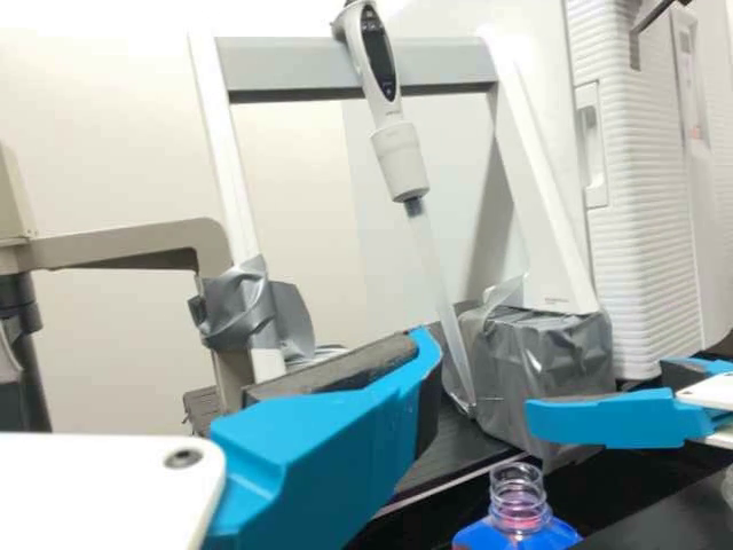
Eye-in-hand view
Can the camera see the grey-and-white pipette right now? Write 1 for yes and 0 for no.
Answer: 1
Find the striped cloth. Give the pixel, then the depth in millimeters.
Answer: not in the image
